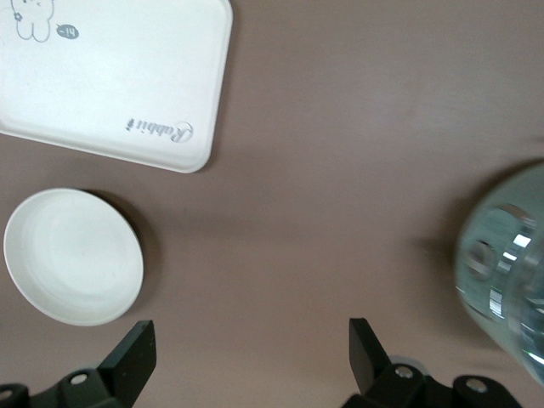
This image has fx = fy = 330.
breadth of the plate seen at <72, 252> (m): 0.199
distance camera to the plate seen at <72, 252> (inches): 18.5
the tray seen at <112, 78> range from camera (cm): 41.0
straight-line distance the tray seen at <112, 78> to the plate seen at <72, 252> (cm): 25.2
